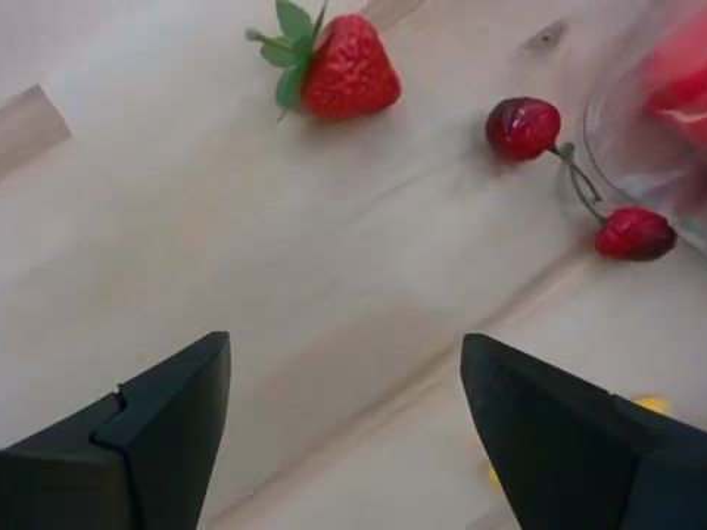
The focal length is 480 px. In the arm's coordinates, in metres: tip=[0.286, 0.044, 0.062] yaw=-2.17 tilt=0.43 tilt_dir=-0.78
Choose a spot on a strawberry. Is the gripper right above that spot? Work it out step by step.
Strawberry: pixel (338, 74)
Where the gripper would land: (320, 335)
Error right in the picture: about 0.003 m
Error up in the picture: about 0.081 m
Picture right, in the arm's axes = (cos(yaw), sin(yaw)) = (cos(-2.17), sin(-2.17)) = (-0.564, -0.826)
Picture up, in the arm's axes = (-sin(yaw), cos(yaw)) = (0.826, -0.564)
Move = error right * picture right + error up * picture up = 0.003 * (-0.564, -0.826) + 0.081 * (0.826, -0.564) = (0.065, -0.048) m
New position = tip + move = (0.286, 0.044) + (0.065, -0.048) = (0.351, -0.004) m
Distance to move = sqrt(0.065^2 + (-0.048)^2) = 0.081 m
Lined up (within 0.02 m)? 0.081 >= 0.02, so no
